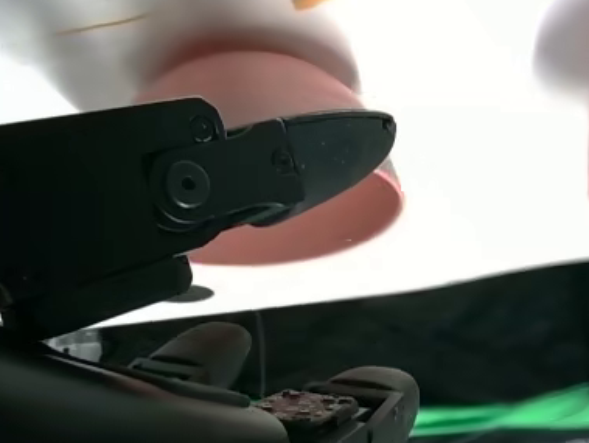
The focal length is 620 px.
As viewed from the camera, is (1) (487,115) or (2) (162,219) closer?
(2) (162,219)

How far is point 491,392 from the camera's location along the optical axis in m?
0.772

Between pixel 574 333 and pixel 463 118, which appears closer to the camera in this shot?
pixel 463 118

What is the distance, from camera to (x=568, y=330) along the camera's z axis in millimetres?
731

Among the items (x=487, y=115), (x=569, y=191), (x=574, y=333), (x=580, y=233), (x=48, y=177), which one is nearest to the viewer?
(x=48, y=177)

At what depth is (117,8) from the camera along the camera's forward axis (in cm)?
21.9

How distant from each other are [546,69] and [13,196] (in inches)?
9.55

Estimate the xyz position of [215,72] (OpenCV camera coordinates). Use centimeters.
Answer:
(-3.0, -5.6, 23.6)

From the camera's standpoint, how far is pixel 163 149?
93 mm

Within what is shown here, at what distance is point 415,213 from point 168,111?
32.5 centimetres

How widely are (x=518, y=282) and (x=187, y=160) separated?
28.71 inches

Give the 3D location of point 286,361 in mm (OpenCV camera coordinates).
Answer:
(-11, 207, 895)

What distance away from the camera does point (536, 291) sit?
74.4 cm

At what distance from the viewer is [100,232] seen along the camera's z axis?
8.5cm

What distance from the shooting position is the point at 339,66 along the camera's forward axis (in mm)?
255

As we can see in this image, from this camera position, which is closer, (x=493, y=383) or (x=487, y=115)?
(x=487, y=115)

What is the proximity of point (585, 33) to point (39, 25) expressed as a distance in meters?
0.206

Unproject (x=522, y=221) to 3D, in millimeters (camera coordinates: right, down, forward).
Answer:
(159, 0, 425)

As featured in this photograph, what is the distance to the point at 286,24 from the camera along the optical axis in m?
0.229

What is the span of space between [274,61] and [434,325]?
2.072 ft

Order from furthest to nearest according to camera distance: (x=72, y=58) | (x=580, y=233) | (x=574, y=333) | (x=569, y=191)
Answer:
(x=574, y=333)
(x=580, y=233)
(x=569, y=191)
(x=72, y=58)

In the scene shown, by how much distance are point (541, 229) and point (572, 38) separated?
22.0 centimetres

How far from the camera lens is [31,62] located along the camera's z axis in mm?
243
